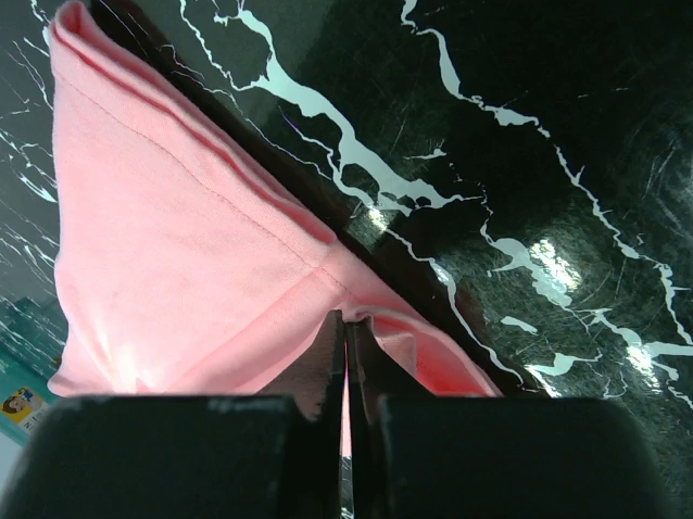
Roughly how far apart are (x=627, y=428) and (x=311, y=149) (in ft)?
0.370

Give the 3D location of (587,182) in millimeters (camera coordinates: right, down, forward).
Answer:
(56, -18, 98)

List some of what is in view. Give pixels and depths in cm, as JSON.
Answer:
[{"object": "pink t-shirt", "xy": [184, 249], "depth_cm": 20.0}]

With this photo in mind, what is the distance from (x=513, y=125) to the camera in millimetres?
98

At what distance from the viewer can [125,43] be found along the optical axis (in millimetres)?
137

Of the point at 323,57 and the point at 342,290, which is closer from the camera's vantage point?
the point at 323,57

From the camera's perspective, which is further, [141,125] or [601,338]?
[141,125]

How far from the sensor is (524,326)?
0.136 meters

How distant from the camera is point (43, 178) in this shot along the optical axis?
22.7 cm

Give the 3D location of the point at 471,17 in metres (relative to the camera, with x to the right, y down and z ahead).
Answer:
(0.026, -0.050, 0.088)

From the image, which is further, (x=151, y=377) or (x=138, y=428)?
(x=151, y=377)

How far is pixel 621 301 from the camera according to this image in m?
0.113

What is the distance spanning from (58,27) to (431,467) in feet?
0.537

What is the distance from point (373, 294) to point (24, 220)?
0.850ft

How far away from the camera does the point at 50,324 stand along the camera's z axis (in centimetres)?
43.6

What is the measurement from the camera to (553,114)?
0.092m

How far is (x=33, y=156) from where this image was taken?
218 mm

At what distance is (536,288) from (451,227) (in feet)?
0.101
